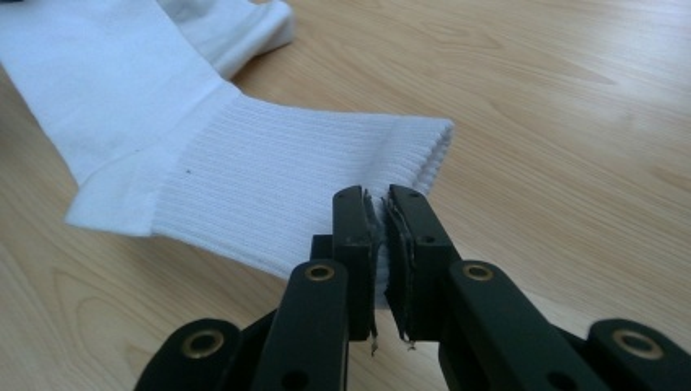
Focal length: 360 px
(1) How far off is point (69,266) from whoever took this picture (millimetres)? Answer in a sentence.
Solution: The z-distance from the camera to point (69,266) is 203 millimeters.
(2) What's the z-distance of the ribbed cuff @ (286,181) from the camera (millimetres)? Answer in a sentence.
Solution: From the lens, the ribbed cuff @ (286,181) is about 142 millimeters away.
(3) Need the camera-distance difference: point (395,85) minus point (408,263). I need it in millimetres. Answer in a sentence.
Solution: From the viewpoint, point (395,85) is farther than point (408,263) by approximately 161 millimeters.
(4) Tell me the distance from the camera to point (35,85). I need it in millimetres. Answer in a sentence.
Solution: Measured from the camera, point (35,85) is 173 millimeters away.
